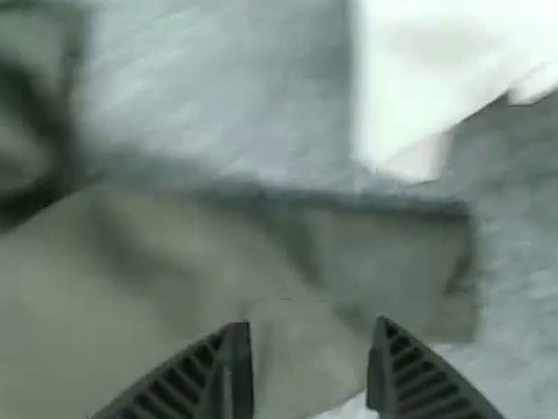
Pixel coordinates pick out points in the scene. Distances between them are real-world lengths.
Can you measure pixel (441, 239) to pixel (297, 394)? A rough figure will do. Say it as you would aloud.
Seventy-two millimetres.
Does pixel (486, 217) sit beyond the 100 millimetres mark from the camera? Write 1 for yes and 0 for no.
1
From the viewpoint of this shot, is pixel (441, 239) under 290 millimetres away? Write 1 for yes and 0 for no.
1
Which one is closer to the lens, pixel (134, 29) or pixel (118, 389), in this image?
Pixel (118, 389).
